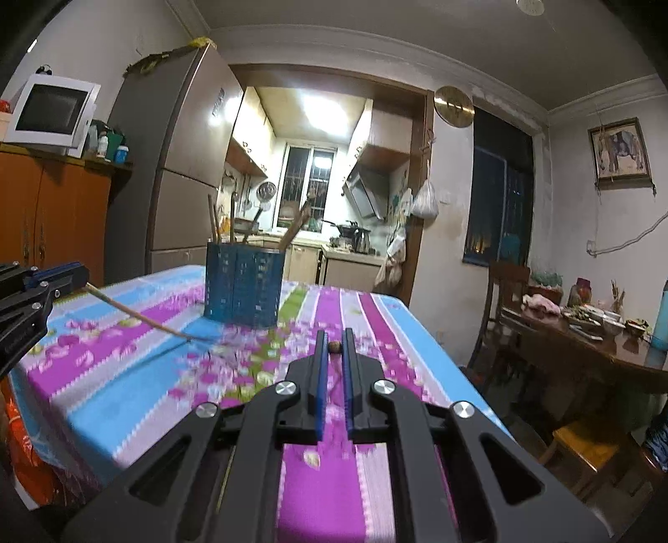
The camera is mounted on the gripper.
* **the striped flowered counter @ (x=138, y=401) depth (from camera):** 178 mm
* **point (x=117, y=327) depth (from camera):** 296 mm
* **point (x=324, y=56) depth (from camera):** 1359 mm
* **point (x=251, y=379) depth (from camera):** 282 mm
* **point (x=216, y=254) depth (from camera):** 410 mm
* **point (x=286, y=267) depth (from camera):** 3287 mm
